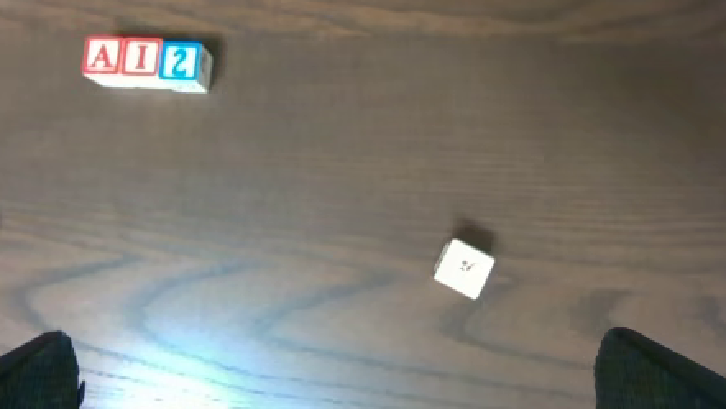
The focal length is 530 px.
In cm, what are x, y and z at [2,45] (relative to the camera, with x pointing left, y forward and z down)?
(30.0, 41.5, -13.2)

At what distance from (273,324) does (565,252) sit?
8.47 inches

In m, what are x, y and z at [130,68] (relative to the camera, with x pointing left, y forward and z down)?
(0.172, 0.378, -0.101)

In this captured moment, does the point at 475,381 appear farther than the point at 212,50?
No

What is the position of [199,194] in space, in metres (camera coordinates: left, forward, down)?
(0.125, 0.400, -0.008)

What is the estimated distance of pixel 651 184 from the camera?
15.34 inches

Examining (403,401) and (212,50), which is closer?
(403,401)

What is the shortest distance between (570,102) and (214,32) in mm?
277

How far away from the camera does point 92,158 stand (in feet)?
1.33

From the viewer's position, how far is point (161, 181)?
1.317 feet

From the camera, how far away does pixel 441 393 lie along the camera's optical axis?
383mm

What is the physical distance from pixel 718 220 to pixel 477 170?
168 mm

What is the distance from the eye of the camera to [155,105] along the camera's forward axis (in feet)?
1.33

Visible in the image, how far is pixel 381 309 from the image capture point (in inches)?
15.30

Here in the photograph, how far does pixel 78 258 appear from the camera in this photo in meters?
0.40

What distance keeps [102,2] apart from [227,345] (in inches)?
11.55

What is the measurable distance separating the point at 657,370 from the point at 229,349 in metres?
0.35

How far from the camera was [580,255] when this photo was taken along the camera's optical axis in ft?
1.27

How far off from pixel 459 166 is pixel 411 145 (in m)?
0.04

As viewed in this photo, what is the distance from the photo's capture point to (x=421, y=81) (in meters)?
0.40
